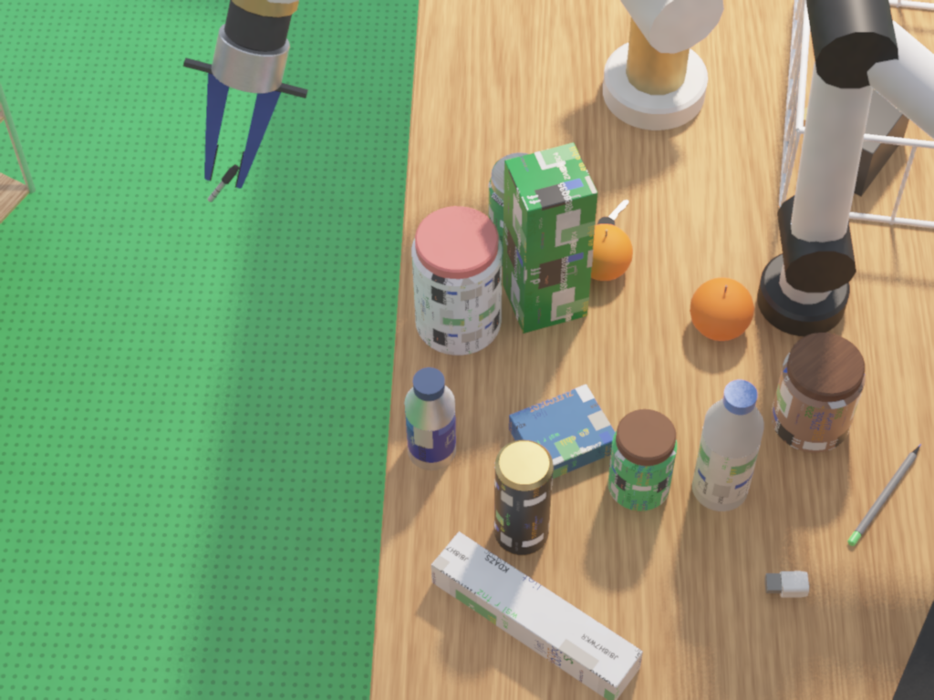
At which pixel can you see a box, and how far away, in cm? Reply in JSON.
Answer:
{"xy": [548, 236], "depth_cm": 171.1}

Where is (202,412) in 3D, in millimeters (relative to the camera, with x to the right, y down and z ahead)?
(-397, 94, 2639)

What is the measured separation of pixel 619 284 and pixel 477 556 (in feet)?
1.236

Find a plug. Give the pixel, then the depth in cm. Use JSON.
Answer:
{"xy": [787, 583], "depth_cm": 165.3}

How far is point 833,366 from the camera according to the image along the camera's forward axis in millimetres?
1682

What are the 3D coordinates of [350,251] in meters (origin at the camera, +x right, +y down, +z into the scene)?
(-0.186, -0.158, 2.809)

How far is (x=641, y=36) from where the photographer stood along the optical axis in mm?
1914

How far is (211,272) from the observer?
2786 mm

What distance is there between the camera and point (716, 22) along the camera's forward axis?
1.889 m

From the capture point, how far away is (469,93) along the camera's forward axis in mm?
2027

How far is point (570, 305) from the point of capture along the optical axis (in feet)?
5.975

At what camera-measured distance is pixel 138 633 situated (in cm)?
243.6

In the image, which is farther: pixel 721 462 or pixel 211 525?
pixel 211 525

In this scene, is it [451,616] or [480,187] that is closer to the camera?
[451,616]

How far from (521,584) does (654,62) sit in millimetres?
632

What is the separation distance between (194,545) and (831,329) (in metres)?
1.069

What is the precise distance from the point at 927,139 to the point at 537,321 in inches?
20.29

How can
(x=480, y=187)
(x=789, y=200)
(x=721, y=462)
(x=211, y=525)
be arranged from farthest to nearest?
(x=211, y=525) > (x=480, y=187) > (x=789, y=200) > (x=721, y=462)

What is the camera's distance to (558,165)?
1.699 meters
